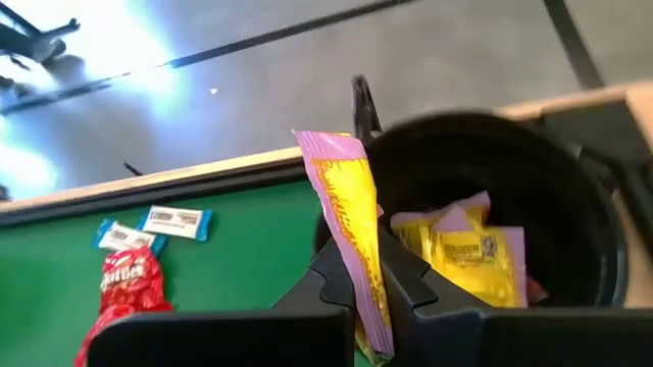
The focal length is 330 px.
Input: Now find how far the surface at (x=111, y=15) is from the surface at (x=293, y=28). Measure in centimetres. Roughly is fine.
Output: Approximately 165 centimetres.
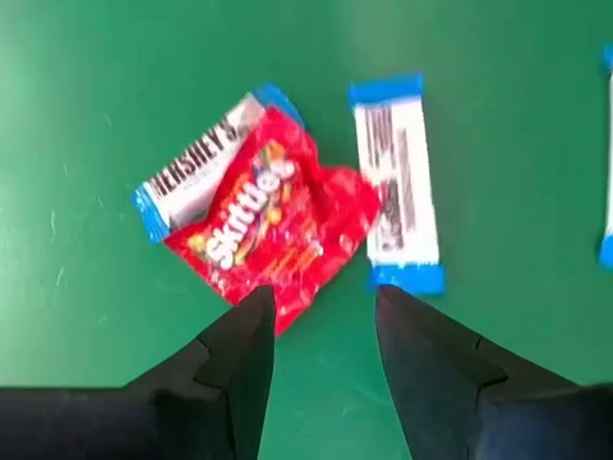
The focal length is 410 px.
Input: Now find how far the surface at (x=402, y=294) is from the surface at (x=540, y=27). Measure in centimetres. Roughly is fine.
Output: Approximately 16 centimetres.
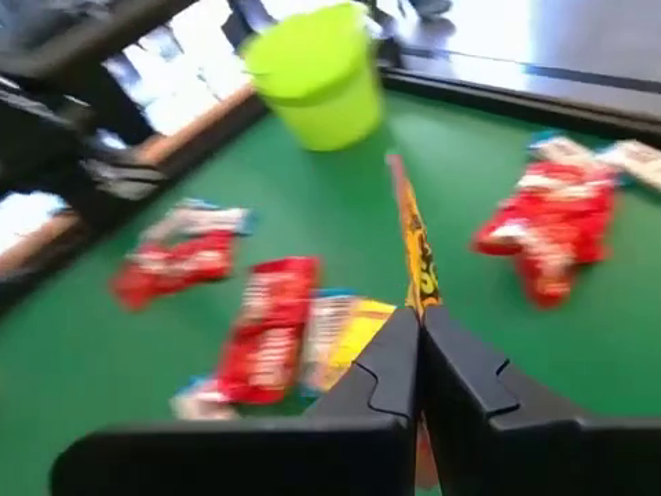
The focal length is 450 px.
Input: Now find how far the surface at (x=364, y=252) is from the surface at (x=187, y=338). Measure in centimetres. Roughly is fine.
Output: Approximately 17 centimetres.
